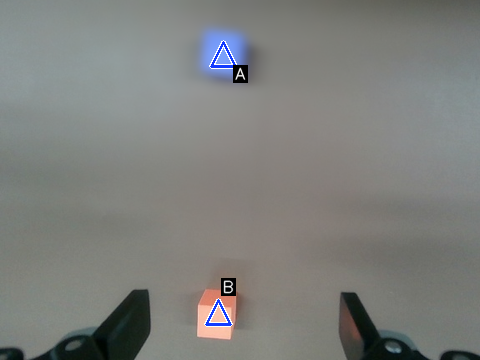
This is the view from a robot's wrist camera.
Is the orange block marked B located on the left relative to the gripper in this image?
Yes.
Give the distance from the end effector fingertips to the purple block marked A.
About 41.6 cm.
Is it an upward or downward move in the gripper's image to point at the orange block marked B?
Down.
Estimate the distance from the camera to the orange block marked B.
About 57.0 cm.
